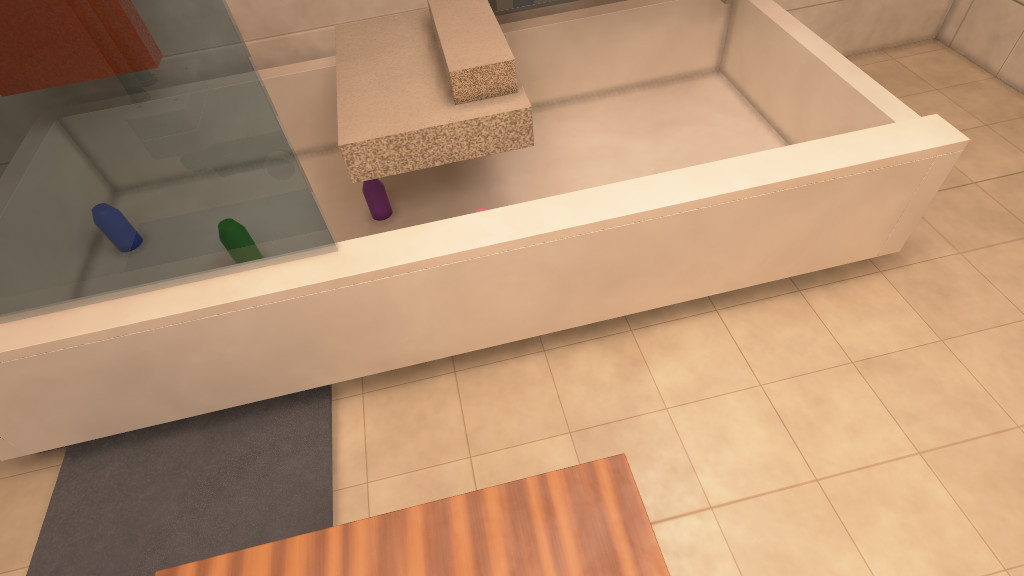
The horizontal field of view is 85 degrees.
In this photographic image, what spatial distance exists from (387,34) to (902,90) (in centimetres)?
234.1

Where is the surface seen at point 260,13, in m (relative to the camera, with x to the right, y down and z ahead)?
(-0.943, -1.030, 2.109)

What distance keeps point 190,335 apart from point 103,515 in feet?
2.158

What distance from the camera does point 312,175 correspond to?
2.296 m

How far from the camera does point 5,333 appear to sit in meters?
1.356

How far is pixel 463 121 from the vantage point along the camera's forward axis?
1.520 meters

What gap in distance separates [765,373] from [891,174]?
2.158 ft

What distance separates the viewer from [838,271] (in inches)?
77.07

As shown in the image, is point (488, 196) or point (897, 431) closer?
point (897, 431)

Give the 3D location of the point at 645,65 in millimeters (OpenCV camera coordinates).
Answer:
(580, -966, 2442)

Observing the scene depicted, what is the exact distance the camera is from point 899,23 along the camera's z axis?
2.755 meters

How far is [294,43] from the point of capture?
221.4cm

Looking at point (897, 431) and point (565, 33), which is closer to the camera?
point (897, 431)

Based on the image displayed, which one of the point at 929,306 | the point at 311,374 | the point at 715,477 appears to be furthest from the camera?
the point at 929,306

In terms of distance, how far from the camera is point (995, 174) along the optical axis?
2198mm

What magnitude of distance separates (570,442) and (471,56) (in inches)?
44.20

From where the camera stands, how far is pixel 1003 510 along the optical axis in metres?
1.422

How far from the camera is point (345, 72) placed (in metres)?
1.741

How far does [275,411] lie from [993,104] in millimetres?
3188

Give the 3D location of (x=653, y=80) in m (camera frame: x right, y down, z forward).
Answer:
(0.631, -0.925, 2.506)

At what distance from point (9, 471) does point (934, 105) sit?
378.8 cm

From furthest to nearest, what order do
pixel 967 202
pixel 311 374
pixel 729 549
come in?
1. pixel 967 202
2. pixel 311 374
3. pixel 729 549

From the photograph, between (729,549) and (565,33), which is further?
(565,33)
